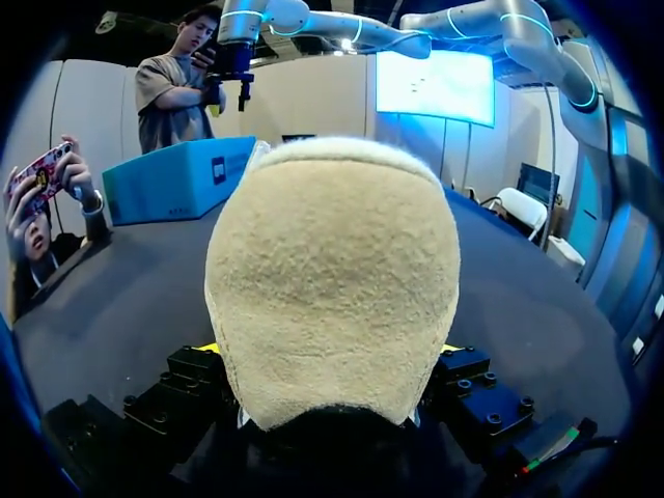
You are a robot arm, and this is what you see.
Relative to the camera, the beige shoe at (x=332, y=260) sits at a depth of 0.045 meters.
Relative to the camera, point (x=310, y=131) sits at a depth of 2.082 meters.
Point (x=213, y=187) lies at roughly 0.378 meters from the camera.
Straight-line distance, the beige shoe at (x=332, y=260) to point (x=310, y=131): 2.434 meters.
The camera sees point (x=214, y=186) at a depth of 0.384 meters.
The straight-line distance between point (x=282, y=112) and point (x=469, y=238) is 2.429 meters.
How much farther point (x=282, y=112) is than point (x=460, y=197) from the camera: 1.491 meters.
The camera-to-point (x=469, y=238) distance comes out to 0.294 meters.
